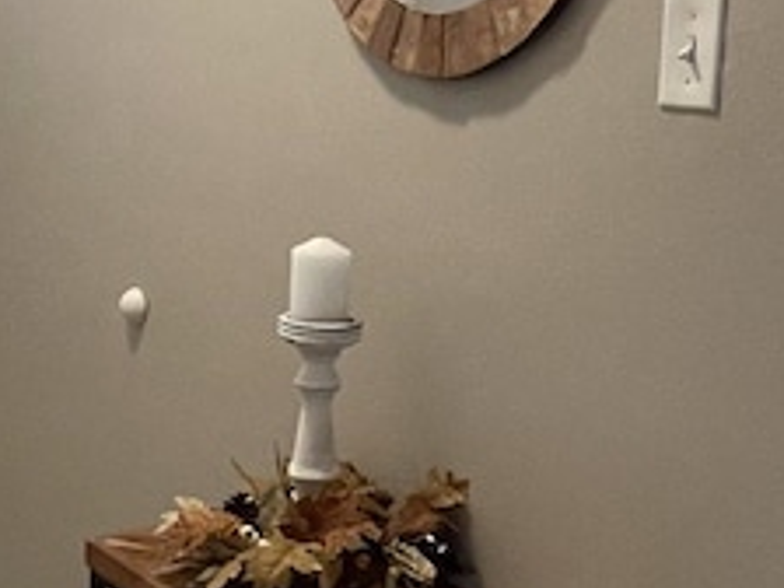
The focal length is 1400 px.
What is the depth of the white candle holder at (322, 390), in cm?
164.7
